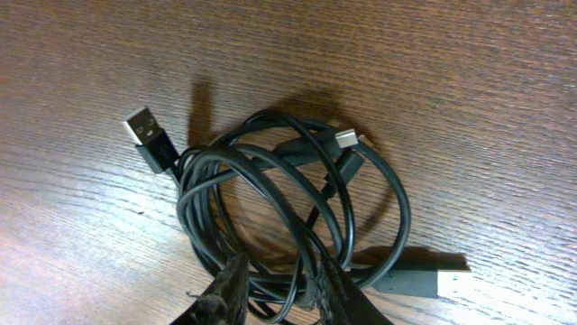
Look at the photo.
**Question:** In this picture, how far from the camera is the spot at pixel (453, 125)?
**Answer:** The range from the camera to the spot at pixel (453, 125) is 10.6 cm.

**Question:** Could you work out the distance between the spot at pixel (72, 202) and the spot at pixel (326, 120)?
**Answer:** The estimated distance from the spot at pixel (326, 120) to the spot at pixel (72, 202) is 17.5 cm.

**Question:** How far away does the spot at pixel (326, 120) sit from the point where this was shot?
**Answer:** From the viewpoint of this photo, the spot at pixel (326, 120) is 11.9 cm away.

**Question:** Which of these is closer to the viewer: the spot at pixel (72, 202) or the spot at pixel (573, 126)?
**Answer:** Of the spot at pixel (573, 126) and the spot at pixel (72, 202), the one nearer the lens is the spot at pixel (573, 126).

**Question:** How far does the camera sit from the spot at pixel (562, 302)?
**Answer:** The distance from the camera to the spot at pixel (562, 302) is 11.5 cm.

